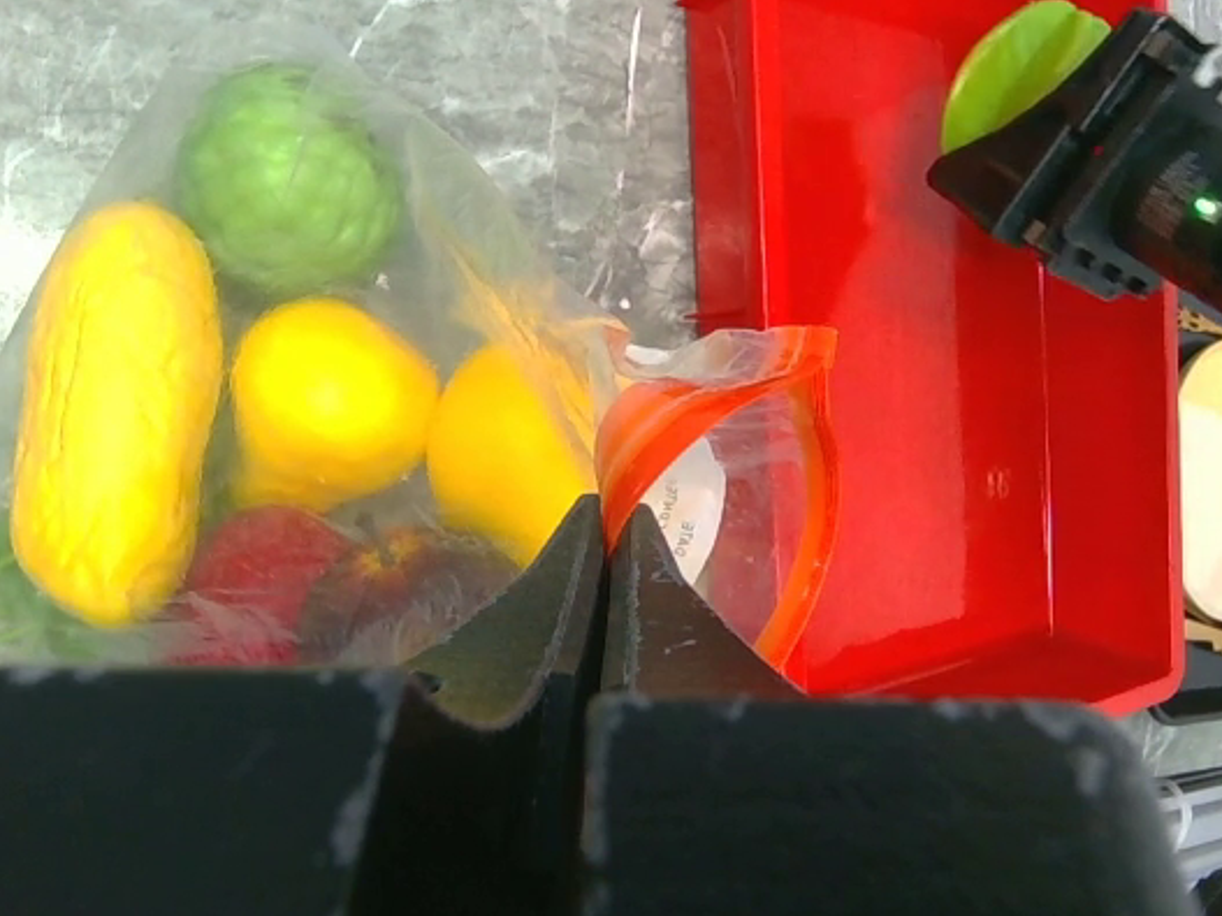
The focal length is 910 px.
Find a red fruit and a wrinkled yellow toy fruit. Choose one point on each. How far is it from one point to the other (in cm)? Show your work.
Red fruit: at (249, 580), depth ≈ 29.1 cm
Wrinkled yellow toy fruit: at (126, 349), depth ≈ 24.6 cm
Gap in the image plane ≈ 7.3 cm
Depth gap = 29.1 - 24.6 = 4.5 cm
Straight-line distance = √(gap in the image plane² + depth gap²) = √(7.3² + 4.5²) = 8.6 cm
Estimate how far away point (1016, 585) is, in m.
0.552
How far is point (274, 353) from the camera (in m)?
0.279
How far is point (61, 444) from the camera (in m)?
0.240
